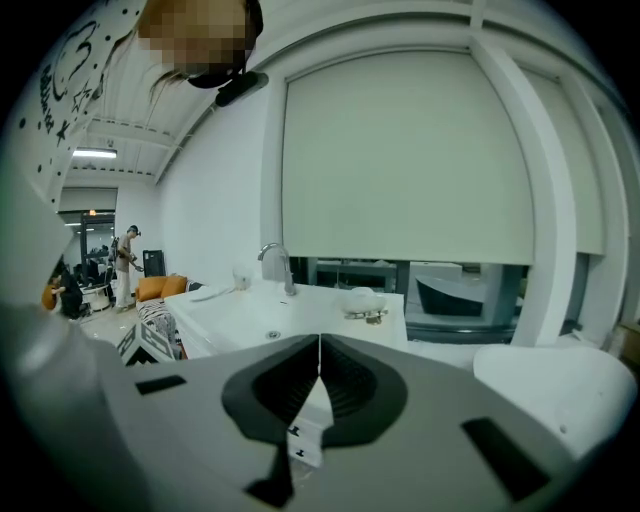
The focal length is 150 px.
Q1. how far behind the spot at pixel (x=369, y=155), depth-wise, is the spot at pixel (x=250, y=243), in cm?
A1. Roughly 18.7 cm.

Q2. Which object has the greater depth, the spot at pixel (x=421, y=278) or the spot at pixel (x=312, y=140)?
A2. The spot at pixel (x=421, y=278) is the farther one.

Q3. Determine whether the spot at pixel (x=439, y=299) is located at a distance greater than 200 cm from the camera.
A3. No

Q4. Depth of the spot at pixel (x=353, y=176) from the viewer, in cm?
A4. 76.1 cm.

Q5. So how far is the spot at pixel (x=250, y=243) from the spot at pixel (x=369, y=155), in cm?
A5. approx 86.9 cm

